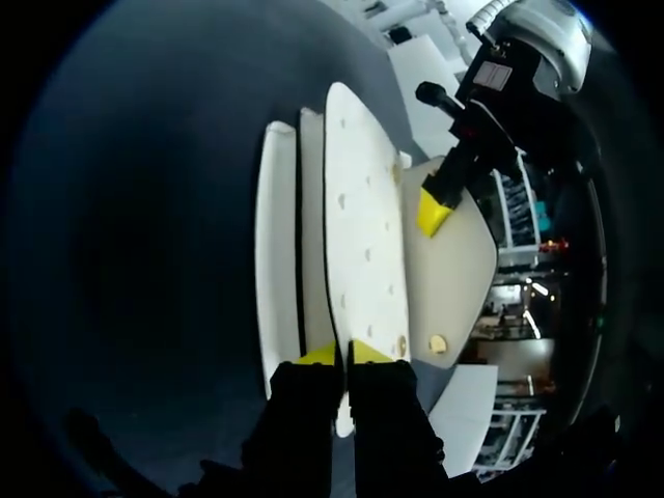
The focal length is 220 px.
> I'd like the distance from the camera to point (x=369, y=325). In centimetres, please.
12.8
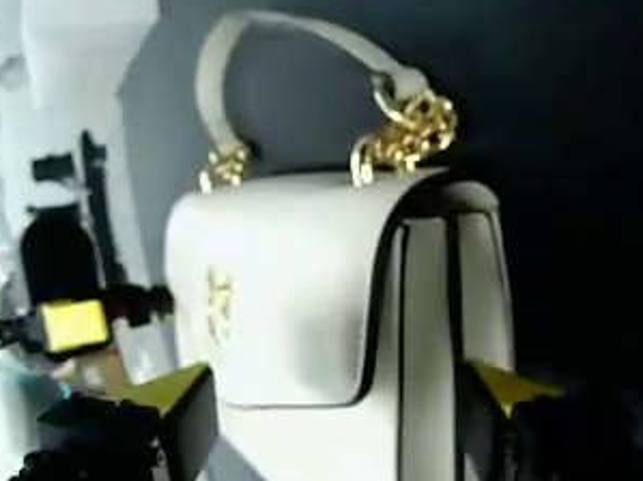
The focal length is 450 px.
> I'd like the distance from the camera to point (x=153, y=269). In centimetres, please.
62.3
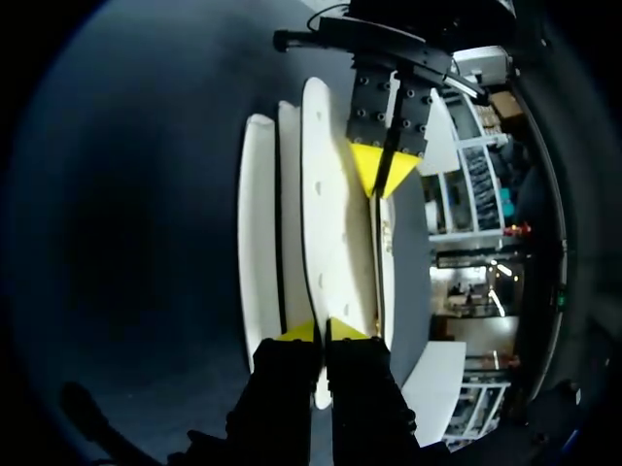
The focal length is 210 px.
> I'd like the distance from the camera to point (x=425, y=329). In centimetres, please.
54.5
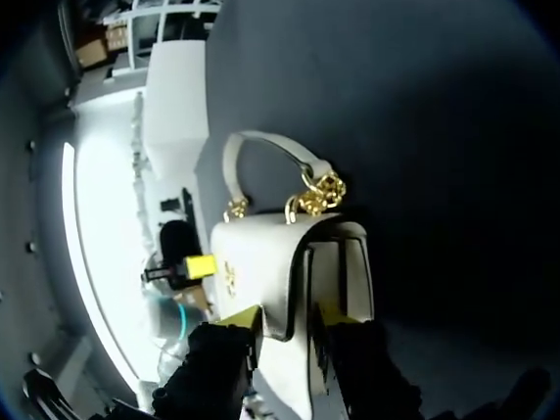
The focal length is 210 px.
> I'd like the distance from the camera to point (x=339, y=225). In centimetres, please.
10.0
